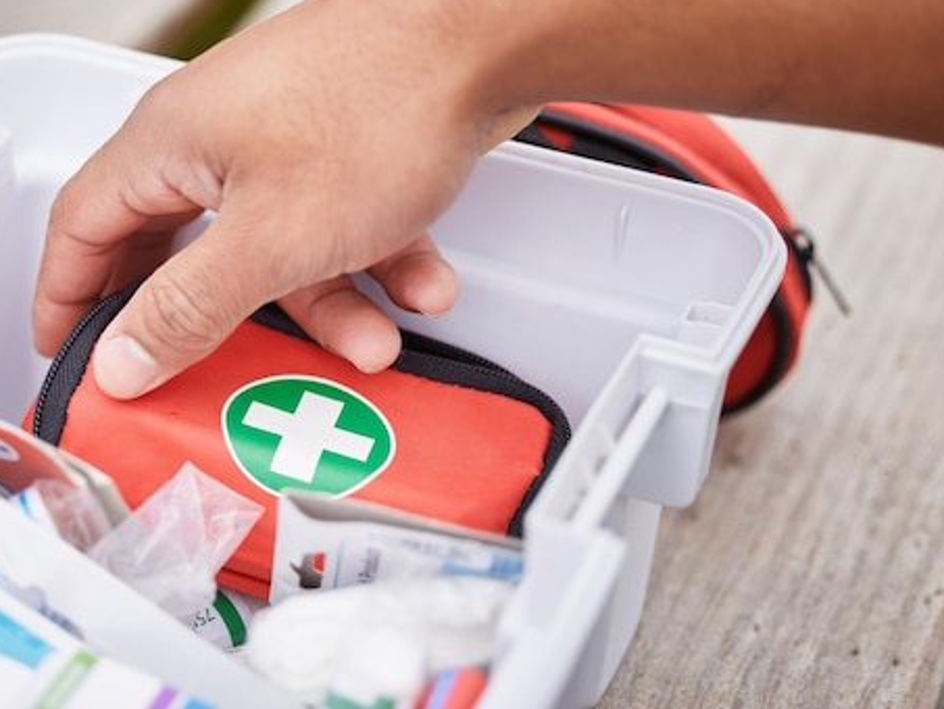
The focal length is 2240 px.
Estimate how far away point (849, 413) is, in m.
0.718
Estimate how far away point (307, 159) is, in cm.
54.0
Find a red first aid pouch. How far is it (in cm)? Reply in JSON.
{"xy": [313, 430], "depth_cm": 57.6}
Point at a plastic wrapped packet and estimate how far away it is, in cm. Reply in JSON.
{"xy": [178, 541], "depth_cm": 55.0}
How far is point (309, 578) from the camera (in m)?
0.545
